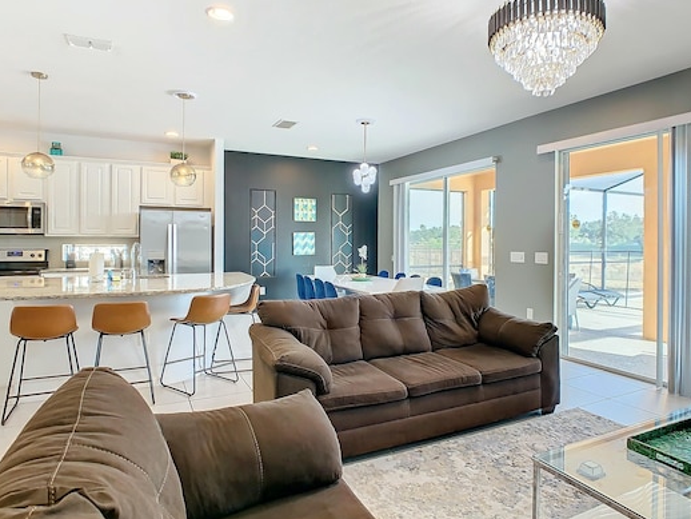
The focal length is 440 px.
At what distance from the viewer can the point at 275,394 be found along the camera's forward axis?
2.52 metres

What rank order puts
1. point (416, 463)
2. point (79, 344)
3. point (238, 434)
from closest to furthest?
1. point (238, 434)
2. point (416, 463)
3. point (79, 344)

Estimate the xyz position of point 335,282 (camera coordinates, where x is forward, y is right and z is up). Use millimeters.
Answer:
(5984, -130, -301)

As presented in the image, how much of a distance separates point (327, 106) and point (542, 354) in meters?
3.39

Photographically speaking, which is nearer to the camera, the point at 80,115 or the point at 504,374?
the point at 504,374

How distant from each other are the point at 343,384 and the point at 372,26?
2.43 m

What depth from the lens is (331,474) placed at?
157 cm

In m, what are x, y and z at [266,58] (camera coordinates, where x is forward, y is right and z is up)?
(3.63, -0.65, 1.67)

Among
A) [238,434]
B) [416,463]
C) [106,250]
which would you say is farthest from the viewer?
[106,250]

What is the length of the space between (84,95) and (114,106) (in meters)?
0.38

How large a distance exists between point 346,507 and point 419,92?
3.99 metres

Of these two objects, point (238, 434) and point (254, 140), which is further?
point (254, 140)

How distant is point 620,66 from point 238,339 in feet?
16.1

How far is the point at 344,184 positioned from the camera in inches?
334

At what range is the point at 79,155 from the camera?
255 inches

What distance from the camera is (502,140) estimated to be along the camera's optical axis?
566 centimetres

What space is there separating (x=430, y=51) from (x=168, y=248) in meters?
4.65

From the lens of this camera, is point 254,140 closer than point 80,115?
No

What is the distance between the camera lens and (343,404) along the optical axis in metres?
2.56

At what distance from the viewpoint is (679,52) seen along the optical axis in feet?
11.2

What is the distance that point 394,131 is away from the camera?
6.08 meters

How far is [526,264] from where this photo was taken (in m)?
5.38

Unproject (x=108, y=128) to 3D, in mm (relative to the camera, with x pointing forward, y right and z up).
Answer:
(6037, -3203, 1776)
